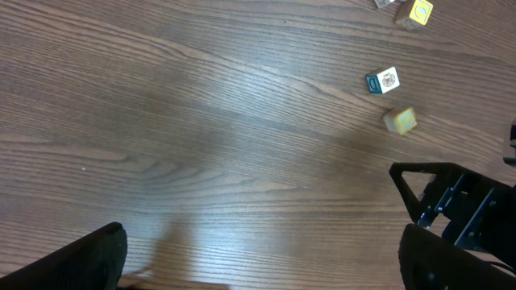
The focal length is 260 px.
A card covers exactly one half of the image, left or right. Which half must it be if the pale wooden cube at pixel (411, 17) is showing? Left.
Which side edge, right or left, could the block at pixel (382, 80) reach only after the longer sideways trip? Left.
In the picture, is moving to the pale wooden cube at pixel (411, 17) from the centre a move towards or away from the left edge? Away from.
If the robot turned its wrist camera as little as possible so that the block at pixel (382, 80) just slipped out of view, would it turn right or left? Left.
